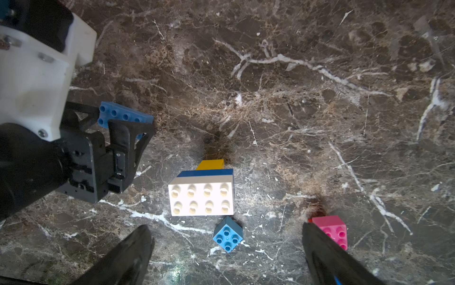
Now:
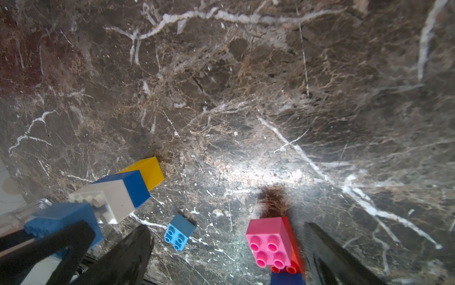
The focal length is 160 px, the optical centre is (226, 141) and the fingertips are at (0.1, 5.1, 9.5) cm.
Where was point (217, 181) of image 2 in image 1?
[280, 186]
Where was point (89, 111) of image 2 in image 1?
[152, 102]
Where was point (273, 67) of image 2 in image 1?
[347, 113]
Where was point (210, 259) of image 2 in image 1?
[247, 261]
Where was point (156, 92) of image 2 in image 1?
[247, 105]
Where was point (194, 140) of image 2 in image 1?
[271, 150]
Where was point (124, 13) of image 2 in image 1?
[241, 38]
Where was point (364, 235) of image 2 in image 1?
[375, 228]
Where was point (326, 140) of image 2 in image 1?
[367, 164]
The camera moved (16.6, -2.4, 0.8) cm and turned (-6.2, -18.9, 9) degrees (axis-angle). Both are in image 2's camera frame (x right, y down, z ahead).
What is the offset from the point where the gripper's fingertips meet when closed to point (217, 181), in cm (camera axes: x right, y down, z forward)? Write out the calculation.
In image 1: (280, 186)
Lens distortion: small
With the camera's turn undone = (280, 186) rotated by (6.2, 18.9, -9) degrees = (353, 160)
Disparity in x = 353 - 217 = 136 px
Pixels from centre = 353 - 226 = 127 px
Depth = (focal length * move right - pixels from centre * move ahead) / disparity = (160 * 16.6 - 127 * 0.8) / 136 = (2656 - 101.6) / 136 = 2554.4 / 136 = 18.8 cm
Right of the camera ≈ -1.1 cm
Down from the camera ≈ 4.3 cm
Offset = (right, down, depth) - fingertips = (-1.1, 4.3, 18.8) - (0.1, 5.1, 9.5) = (-1.2, -0.8, 9.3) cm
Between the fingers? no
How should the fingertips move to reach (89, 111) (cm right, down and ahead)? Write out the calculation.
In image 1: (152, 102)
Lens distortion: small
With the camera's turn undone = (152, 102) rotated by (6.2, 18.9, -9) degrees = (202, 95)
Disparity in x = 202 - 89 = 113 px
Pixels from centre = 202 - 226 = -24 px
Depth = (focal length * move right - pixels from centre * move ahead) / disparity = (160 * 16.6 - (-24) * 0.8) / 113 = (2656 - (-19.2)) / 113 = 2675.2 / 113 = 23.7 cm
Right of the camera ≈ -20.5 cm
Down from the camera ≈ -4.2 cm
Offset = (right, down, depth) - fingertips = (-20.5, -4.2, 23.7) - (0.1, 5.1, 9.5) = (-20.6, -9.3, 14.2) cm
Between the fingers? no
